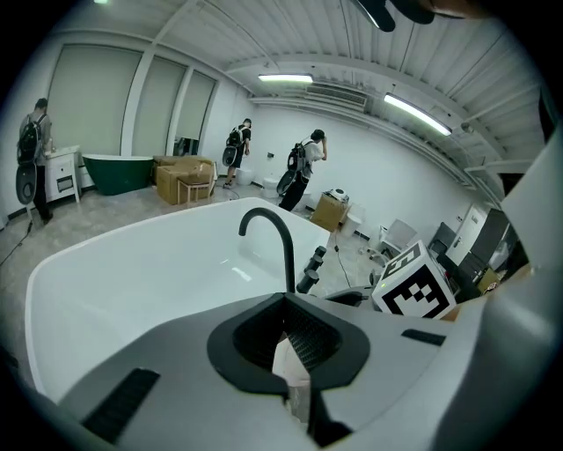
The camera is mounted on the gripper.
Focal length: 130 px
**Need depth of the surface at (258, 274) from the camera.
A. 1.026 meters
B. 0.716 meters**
A. 1.026 meters

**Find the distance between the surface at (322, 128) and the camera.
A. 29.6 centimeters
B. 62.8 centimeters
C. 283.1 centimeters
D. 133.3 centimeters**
C. 283.1 centimeters

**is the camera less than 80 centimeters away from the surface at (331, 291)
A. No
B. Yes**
A. No

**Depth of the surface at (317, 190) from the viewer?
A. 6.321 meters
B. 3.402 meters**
B. 3.402 meters

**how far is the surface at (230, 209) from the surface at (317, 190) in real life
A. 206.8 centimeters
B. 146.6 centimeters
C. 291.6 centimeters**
C. 291.6 centimeters

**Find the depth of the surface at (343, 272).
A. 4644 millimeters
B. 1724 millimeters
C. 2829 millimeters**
B. 1724 millimeters

